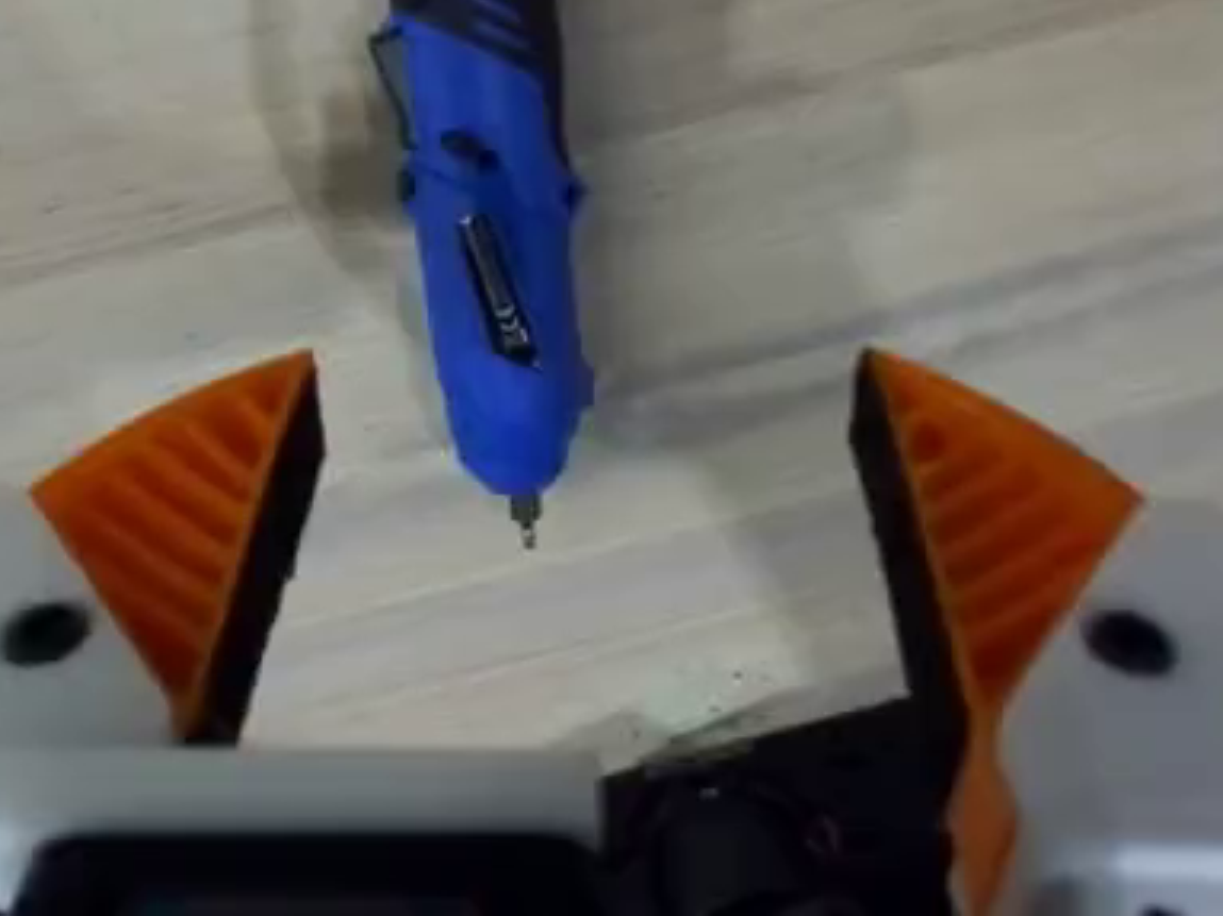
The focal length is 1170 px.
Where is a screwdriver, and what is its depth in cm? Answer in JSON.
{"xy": [474, 151], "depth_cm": 33.3}
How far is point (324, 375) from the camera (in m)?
0.39
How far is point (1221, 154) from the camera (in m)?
0.40
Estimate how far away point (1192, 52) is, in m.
0.39
